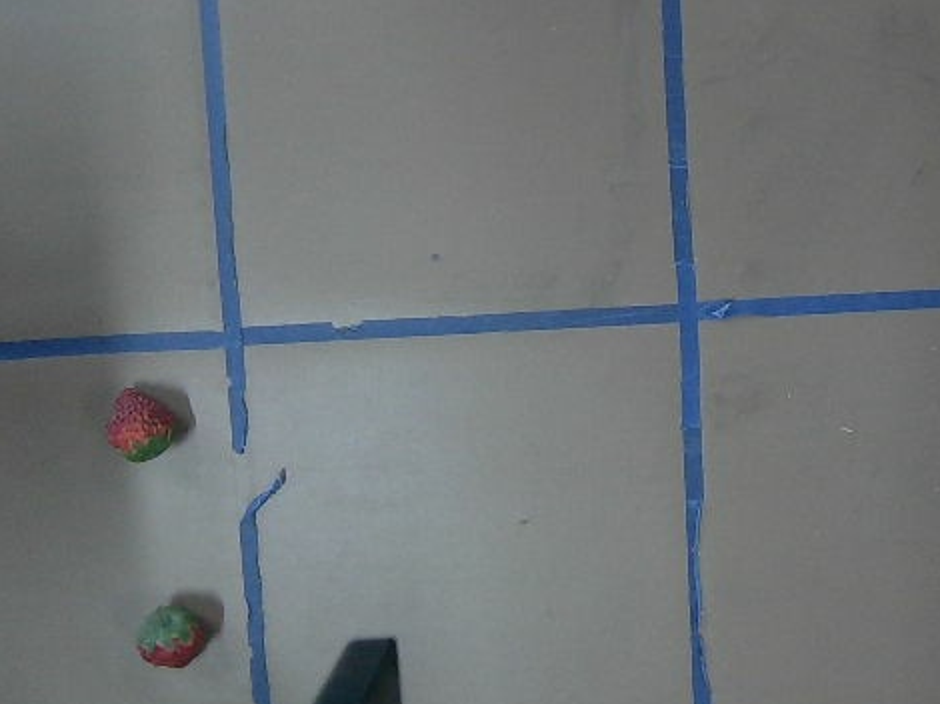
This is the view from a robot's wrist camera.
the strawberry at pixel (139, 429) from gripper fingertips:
42.0 cm
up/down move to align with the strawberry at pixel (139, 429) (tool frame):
3.4 cm down
